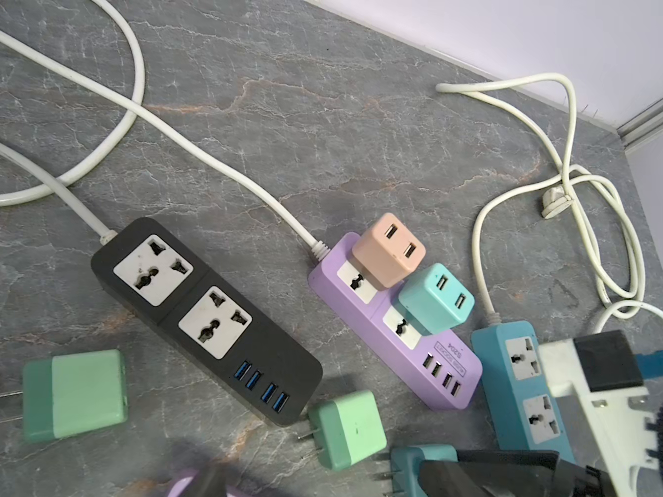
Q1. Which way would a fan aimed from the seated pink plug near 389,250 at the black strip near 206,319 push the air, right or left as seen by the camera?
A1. left

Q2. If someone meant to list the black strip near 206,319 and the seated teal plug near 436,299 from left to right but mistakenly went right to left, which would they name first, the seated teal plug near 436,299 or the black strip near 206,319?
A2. the seated teal plug

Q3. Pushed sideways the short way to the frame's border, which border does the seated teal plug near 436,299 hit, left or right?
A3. right

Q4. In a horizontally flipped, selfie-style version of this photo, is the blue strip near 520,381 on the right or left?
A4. left

